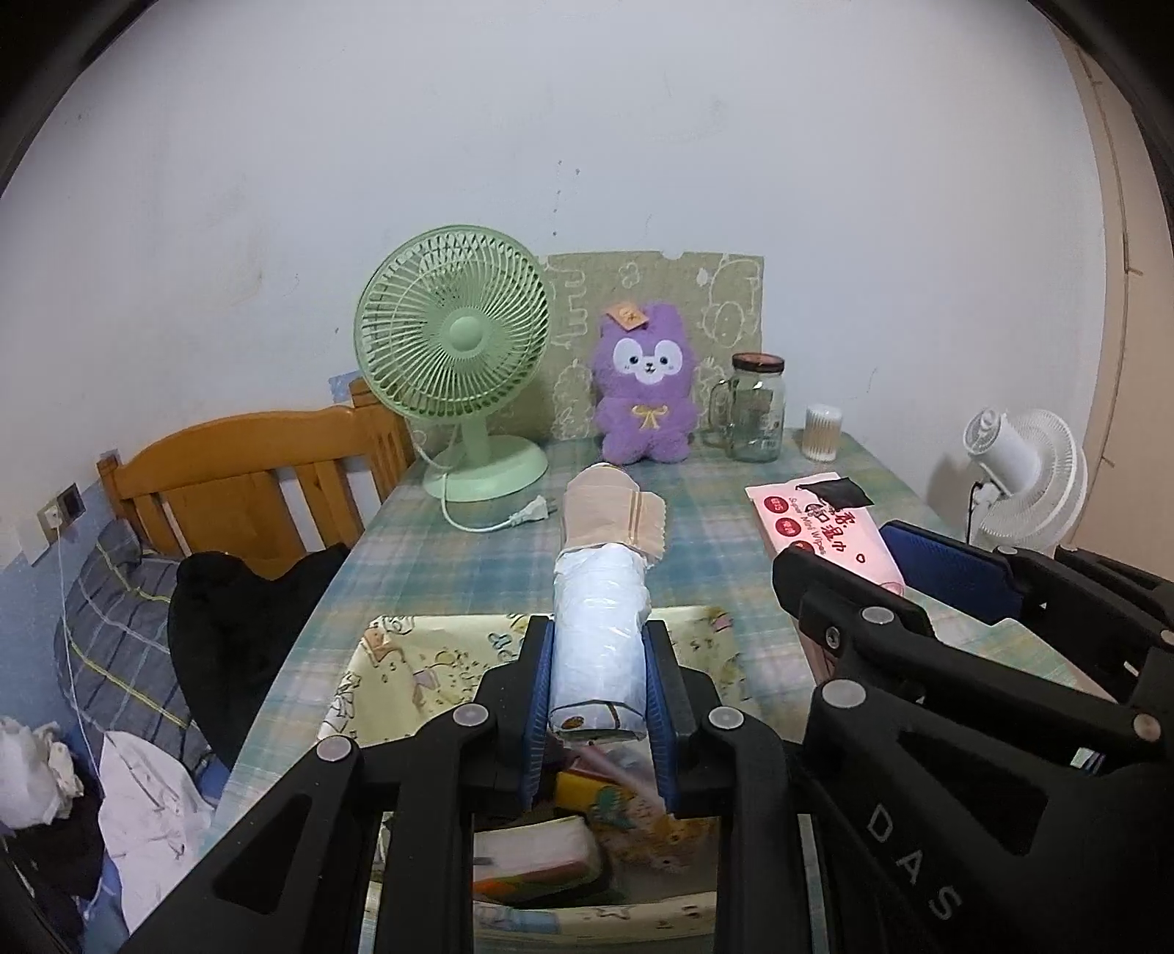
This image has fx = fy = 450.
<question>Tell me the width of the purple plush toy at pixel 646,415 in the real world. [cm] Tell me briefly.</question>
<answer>Looks like 12.6 cm.</answer>
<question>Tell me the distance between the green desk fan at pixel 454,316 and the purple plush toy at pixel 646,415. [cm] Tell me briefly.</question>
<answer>The distance is about 27.0 cm.</answer>
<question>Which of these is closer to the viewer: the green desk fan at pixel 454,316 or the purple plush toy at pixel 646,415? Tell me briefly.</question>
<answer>The green desk fan is closest.</answer>
